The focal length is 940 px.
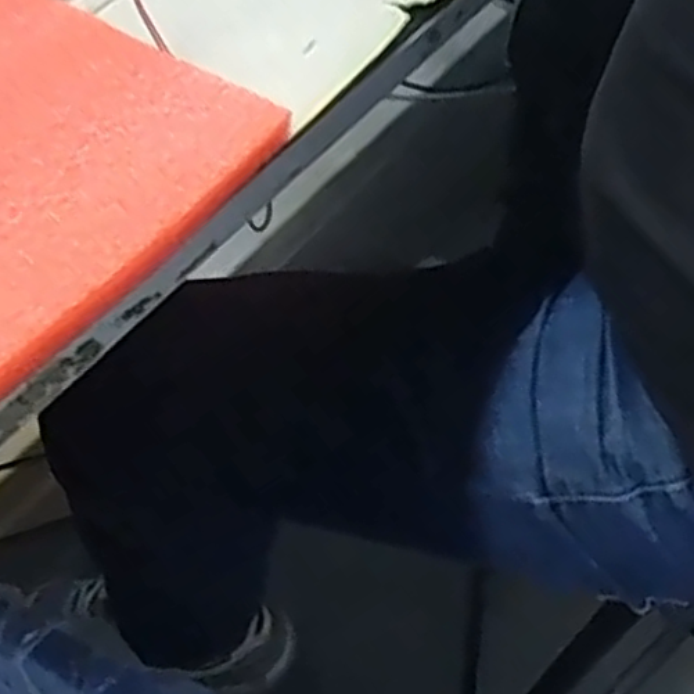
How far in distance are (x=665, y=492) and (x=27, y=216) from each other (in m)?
0.30

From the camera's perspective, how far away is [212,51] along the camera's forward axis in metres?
0.30

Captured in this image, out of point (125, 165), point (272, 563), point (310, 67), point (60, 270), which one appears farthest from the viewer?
point (272, 563)

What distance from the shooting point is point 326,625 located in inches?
34.67

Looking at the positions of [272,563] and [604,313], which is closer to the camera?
[604,313]

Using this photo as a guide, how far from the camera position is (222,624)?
847 mm

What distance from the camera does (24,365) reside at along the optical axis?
214mm

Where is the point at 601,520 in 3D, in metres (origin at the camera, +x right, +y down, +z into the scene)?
(0.116, 0.079, 0.429)

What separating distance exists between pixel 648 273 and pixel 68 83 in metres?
0.24

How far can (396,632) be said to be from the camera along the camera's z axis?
89.3 cm

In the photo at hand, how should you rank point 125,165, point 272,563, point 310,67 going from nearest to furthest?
point 125,165 < point 310,67 < point 272,563

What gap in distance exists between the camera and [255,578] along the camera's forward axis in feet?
2.80

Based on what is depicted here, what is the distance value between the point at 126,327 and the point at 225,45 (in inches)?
4.34

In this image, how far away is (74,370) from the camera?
0.24 m

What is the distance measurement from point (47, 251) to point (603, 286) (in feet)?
0.93

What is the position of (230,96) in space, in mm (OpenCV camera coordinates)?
(-34, -72, 276)

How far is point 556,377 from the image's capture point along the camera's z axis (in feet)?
1.44

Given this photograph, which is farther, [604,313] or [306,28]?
[604,313]

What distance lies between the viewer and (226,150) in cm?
26.0

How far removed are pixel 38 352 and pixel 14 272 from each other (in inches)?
0.87

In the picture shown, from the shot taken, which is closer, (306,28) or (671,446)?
(306,28)

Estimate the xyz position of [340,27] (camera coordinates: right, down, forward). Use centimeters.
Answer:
(-0.2, -10.4, 31.5)
